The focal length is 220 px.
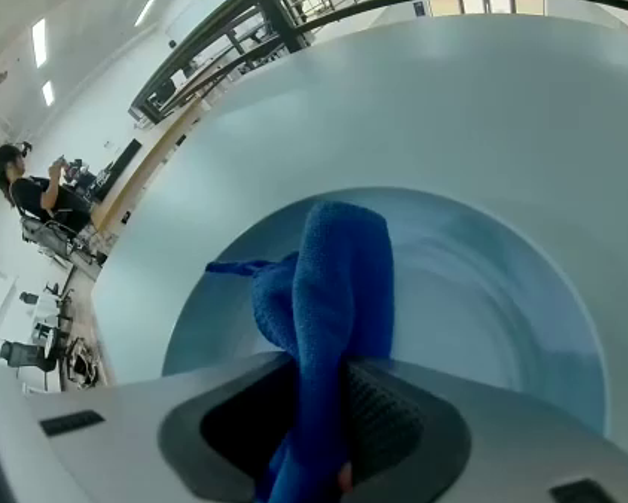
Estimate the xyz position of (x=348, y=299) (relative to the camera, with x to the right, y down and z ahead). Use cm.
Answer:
(1.6, 2.3, 10.3)

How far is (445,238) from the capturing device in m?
0.107

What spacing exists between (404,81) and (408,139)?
11.9 centimetres

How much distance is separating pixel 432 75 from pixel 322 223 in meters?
0.254

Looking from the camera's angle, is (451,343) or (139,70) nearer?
(451,343)

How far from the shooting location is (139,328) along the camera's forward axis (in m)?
0.223

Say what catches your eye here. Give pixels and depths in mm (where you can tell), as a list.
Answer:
- deep blue terry cloth (332, 293): 100 mm
- round pale blue plate (520, 305)

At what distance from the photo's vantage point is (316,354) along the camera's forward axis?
0.311 feet

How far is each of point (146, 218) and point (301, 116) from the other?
0.350 meters

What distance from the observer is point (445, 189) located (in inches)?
5.30

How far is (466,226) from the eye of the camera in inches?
3.85

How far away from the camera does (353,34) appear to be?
1.264ft

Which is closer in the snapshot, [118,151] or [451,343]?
[451,343]

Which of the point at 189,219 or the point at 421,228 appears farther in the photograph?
the point at 189,219

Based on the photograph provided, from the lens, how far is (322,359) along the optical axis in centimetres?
9.4

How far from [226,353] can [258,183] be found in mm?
173

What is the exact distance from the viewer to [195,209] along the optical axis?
27.9 cm

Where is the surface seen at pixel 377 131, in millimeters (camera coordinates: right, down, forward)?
(60, -114, 190)
